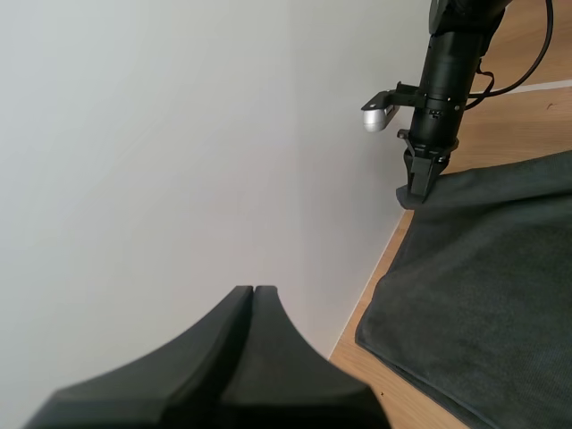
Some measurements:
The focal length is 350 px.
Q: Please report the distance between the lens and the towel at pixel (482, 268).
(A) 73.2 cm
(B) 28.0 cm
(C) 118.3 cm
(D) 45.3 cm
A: D
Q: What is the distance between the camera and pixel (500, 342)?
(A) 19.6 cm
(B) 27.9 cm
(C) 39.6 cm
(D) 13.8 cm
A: C
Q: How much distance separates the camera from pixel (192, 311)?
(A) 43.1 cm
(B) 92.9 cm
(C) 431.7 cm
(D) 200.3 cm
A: A
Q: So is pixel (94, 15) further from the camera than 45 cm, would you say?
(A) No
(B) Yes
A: A
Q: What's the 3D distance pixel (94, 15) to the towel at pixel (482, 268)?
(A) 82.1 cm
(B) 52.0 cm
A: B
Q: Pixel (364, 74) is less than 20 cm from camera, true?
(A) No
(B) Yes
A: A
